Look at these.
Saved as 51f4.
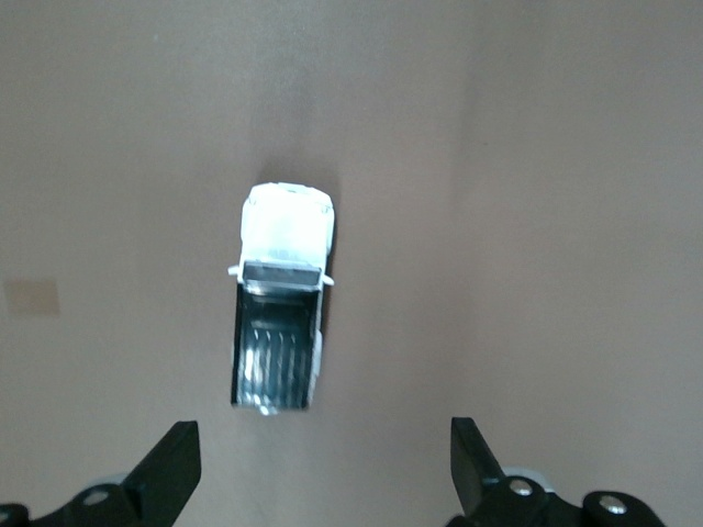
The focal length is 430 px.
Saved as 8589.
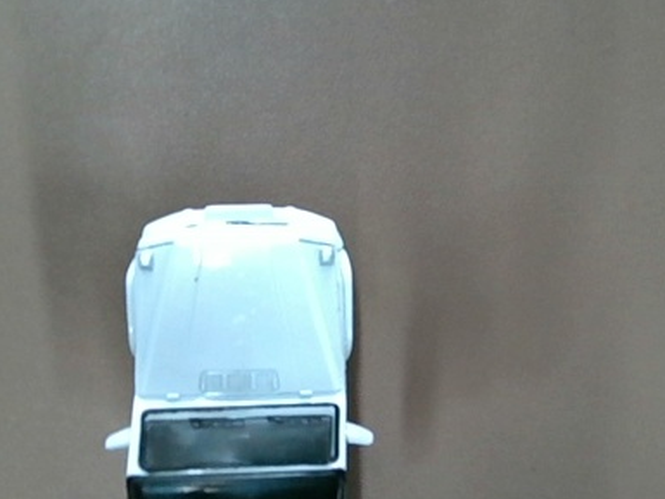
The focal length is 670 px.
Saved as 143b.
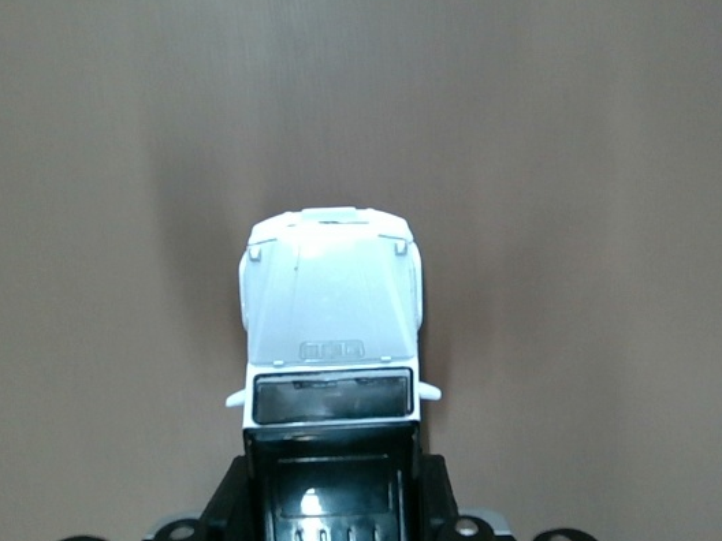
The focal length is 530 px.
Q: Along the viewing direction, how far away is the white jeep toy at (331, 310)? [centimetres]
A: Roughly 14.0 centimeters.
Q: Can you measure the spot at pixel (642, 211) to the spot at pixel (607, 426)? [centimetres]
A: Roughly 7.4 centimeters.
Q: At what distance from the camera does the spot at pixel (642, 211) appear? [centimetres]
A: Roughly 16.9 centimeters.
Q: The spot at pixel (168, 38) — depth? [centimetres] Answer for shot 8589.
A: Roughly 16.4 centimeters.
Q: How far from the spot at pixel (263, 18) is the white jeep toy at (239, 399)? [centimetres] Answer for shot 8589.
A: Roughly 9.2 centimeters.
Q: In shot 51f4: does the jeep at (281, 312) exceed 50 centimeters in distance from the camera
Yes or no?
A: No.
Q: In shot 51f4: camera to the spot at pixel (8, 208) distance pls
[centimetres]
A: Roughly 24.2 centimeters.
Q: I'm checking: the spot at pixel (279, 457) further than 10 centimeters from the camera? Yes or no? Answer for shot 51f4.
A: Yes.
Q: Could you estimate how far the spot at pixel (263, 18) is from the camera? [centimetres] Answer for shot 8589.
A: Roughly 16.6 centimeters.
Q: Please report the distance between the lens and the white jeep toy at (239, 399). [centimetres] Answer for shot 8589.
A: Roughly 13.8 centimeters.
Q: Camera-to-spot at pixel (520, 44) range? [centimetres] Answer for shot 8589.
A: Roughly 17.2 centimeters.
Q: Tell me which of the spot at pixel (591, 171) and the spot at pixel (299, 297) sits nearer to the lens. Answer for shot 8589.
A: The spot at pixel (299, 297).
